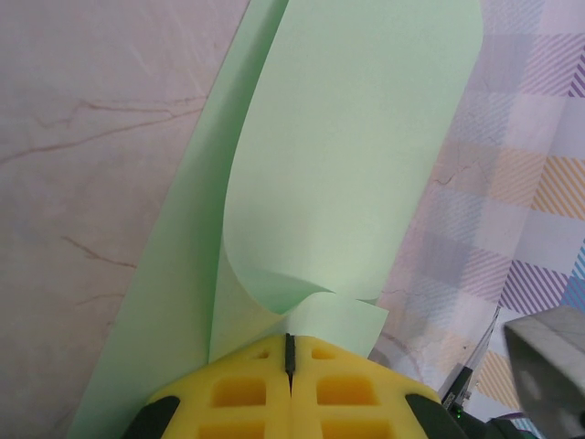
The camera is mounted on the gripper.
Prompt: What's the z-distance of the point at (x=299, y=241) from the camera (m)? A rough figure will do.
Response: The depth is 0.09 metres.

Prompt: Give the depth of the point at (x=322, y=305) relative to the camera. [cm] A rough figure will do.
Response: 11 centimetres or so.

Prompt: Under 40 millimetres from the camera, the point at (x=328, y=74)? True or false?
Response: false

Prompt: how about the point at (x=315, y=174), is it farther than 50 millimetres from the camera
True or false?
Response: true

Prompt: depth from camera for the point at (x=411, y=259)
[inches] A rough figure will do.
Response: Looks like 6 inches.

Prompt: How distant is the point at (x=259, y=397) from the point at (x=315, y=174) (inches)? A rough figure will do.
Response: It comes to 2 inches.

